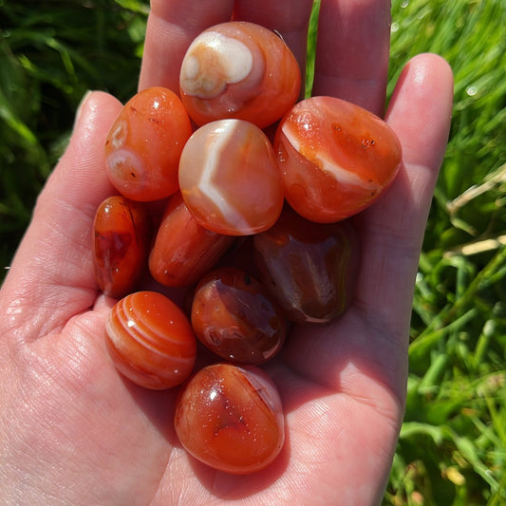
Q1. How broad is the red-orange stone at pixel (x=334, y=158)?
[1] 5.0 cm
[2] 1.4 cm
[3] 2.7 cm
[4] 9.4 cm
A1. [3] 2.7 cm

Q2. What distance separates the red-orange stone at pixel (x=334, y=158) from the camera?
[1] 12.2 cm
[2] 21.7 cm
A2. [2] 21.7 cm

